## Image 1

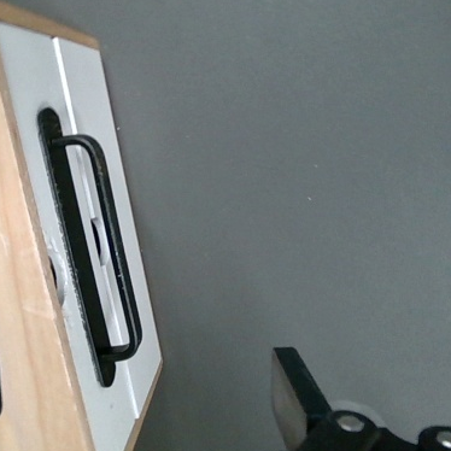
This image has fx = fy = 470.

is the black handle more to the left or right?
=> left
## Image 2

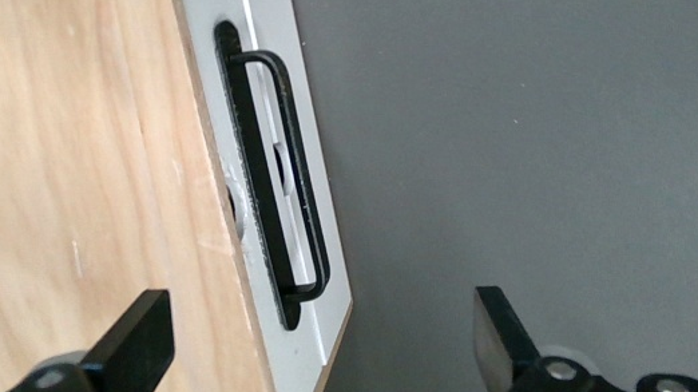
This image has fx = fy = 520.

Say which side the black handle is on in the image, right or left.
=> left
